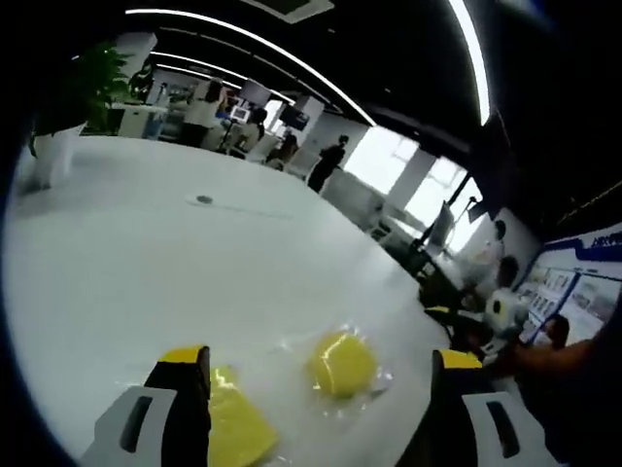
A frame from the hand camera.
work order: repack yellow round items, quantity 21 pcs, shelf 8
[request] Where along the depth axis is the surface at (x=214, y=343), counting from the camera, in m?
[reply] 0.18
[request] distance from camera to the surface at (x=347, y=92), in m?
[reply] 3.63
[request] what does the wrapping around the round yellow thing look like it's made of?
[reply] it looks like thin, clear plastic.
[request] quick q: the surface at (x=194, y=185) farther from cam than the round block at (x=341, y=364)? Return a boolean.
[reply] True
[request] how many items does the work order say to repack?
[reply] 21 pcs
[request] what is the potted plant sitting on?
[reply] the white table
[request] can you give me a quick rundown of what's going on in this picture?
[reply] it's a wide, fisheye-like view across a big pale surface in an office-like room, with two gripper fingers reaching in at the bottom. two yellow items lie close to the gripper, one round and one flatter with a pointed corner. people, screens and bright windows are visible in the background under long ceiling lights.
